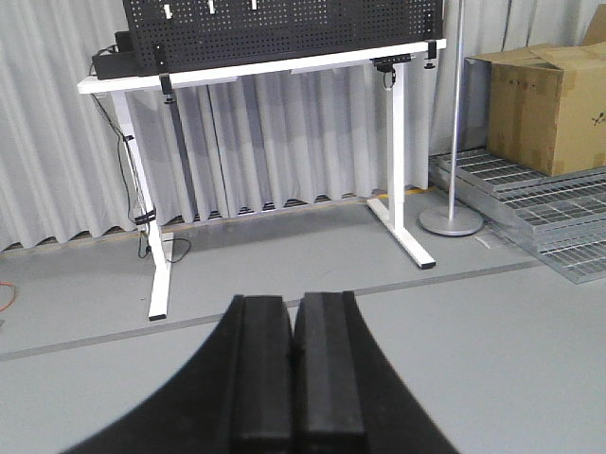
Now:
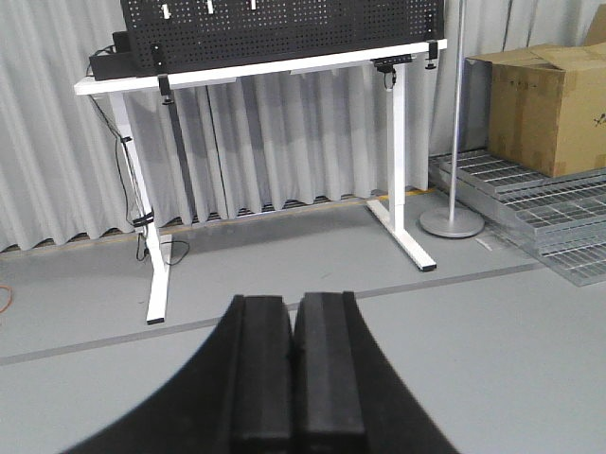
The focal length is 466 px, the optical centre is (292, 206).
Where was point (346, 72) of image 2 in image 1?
[346, 71]
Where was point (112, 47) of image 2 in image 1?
[114, 47]
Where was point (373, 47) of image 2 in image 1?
[372, 47]
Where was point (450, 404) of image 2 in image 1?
[448, 399]
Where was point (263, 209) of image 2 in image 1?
[264, 208]
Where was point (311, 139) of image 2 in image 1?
[312, 138]
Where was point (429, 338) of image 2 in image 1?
[428, 334]
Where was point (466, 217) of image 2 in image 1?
[465, 215]
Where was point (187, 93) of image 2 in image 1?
[189, 92]
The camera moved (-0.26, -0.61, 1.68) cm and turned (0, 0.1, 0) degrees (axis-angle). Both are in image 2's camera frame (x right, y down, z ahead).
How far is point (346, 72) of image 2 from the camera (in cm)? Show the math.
Match in image 1: (346, 71)
Lens distortion: small
With the camera's turn undone = (346, 71) rotated by (0, -0.1, 0) degrees = (345, 71)
Disparity in x = 345 - 346 = -1 px, too small to triangulate
Depth by eye: about 221.8 cm
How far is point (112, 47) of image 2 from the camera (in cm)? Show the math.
Match in image 1: (114, 47)
Lens distortion: small
With the camera's turn undone = (114, 47) rotated by (0, -0.1, 0) degrees = (113, 47)
Disparity in x = 113 - 112 = 1 px, too small to triangulate
Depth by eye: about 153.2 cm
